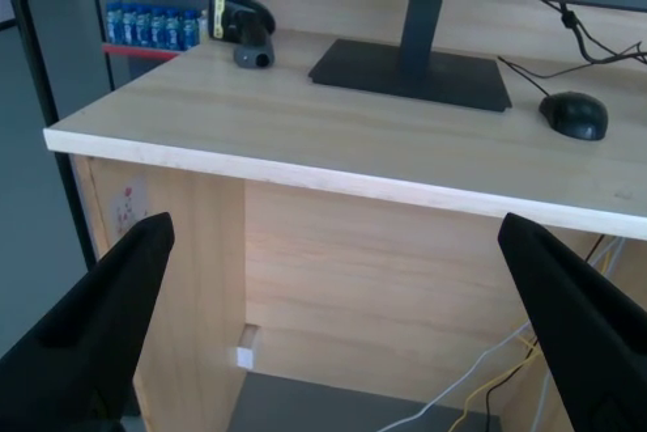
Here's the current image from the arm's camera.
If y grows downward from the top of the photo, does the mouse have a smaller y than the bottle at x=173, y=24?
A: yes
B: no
B: no
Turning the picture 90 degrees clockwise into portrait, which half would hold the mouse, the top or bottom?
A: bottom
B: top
A: bottom
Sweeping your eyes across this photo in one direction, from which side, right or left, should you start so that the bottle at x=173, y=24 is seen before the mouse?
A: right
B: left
B: left
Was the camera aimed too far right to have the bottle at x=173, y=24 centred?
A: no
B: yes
B: yes
